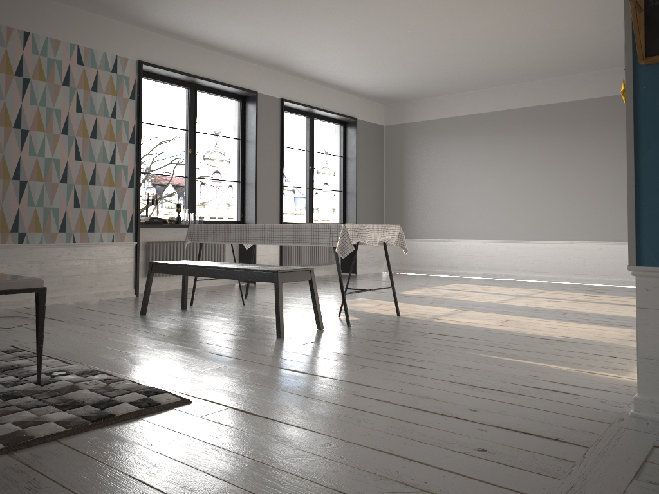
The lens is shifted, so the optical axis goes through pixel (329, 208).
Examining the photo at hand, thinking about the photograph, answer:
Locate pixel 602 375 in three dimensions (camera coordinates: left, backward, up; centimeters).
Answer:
(-139, -290, -86)

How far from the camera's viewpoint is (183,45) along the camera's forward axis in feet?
22.5

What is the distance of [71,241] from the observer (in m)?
5.74

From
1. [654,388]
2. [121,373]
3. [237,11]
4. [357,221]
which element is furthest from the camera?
[357,221]

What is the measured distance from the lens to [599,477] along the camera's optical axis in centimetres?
169

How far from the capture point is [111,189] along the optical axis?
6.08 meters

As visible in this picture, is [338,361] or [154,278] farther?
[154,278]

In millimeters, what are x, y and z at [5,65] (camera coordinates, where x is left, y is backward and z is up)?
(3008, -5285, 1320)

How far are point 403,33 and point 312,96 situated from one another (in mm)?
2458

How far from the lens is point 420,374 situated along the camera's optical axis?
2900 millimetres

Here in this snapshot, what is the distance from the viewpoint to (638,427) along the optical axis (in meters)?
2.12

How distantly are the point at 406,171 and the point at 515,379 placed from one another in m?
7.31

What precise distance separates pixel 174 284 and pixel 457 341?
4256mm

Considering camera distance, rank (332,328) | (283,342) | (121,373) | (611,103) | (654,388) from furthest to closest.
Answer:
1. (611,103)
2. (332,328)
3. (283,342)
4. (121,373)
5. (654,388)

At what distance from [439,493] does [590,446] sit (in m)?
0.68

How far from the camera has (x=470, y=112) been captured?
9.23m

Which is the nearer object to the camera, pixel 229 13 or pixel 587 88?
pixel 229 13

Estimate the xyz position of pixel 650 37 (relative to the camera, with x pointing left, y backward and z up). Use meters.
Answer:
(-1.28, -2.28, 0.68)

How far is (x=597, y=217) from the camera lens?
7979mm

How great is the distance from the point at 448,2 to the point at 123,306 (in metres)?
4.34

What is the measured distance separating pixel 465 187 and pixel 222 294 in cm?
458

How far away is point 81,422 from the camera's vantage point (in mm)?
2102

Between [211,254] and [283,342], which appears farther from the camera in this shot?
[211,254]
